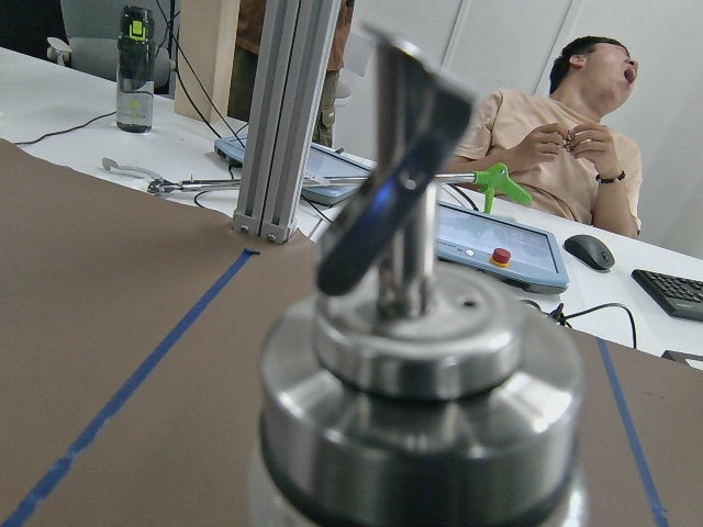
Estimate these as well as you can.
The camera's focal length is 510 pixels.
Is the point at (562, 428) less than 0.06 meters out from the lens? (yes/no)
no
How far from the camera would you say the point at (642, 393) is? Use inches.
19.8
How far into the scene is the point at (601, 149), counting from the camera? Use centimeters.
114.7
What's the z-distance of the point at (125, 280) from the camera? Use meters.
0.462
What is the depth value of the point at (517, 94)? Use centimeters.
136.4
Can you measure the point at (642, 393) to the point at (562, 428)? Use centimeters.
45.0
